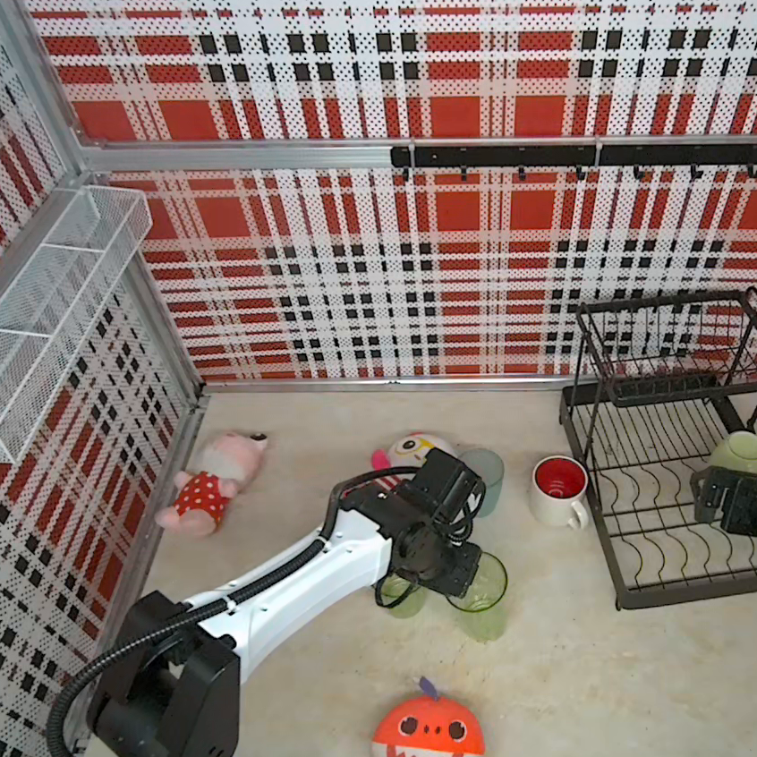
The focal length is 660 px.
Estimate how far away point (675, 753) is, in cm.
83.2
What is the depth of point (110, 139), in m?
0.905
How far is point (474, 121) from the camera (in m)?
0.898
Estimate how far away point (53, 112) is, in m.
0.851
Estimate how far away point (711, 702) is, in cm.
86.4
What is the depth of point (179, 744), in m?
0.437
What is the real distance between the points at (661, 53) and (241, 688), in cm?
86.4
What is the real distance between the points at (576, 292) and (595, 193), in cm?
18.7
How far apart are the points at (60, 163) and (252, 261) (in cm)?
28.3
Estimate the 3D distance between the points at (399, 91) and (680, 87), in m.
0.370
